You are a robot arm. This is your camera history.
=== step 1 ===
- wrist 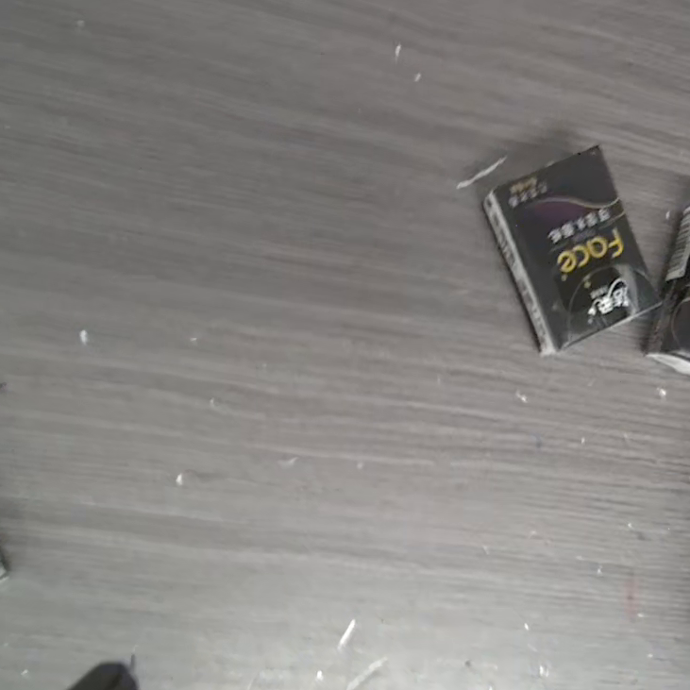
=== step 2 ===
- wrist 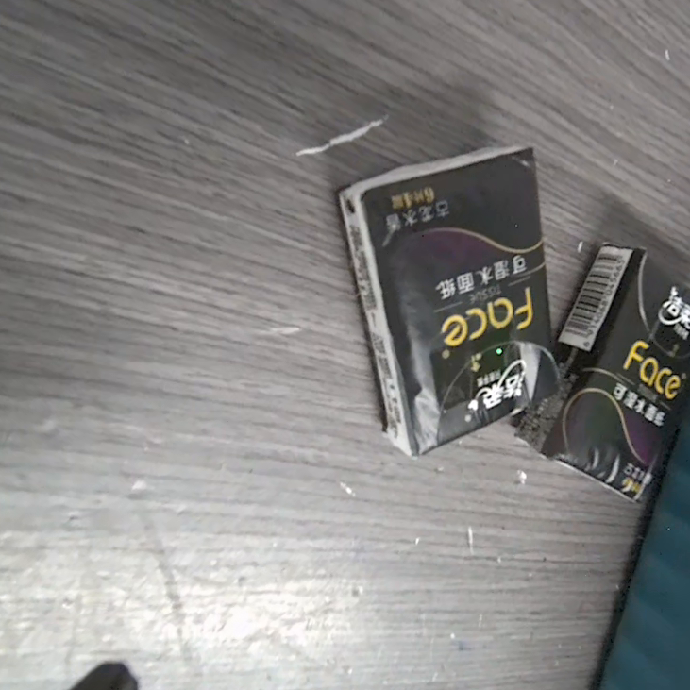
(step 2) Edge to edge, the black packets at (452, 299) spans 0.047 m.
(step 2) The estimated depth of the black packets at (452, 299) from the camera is 0.150 m.
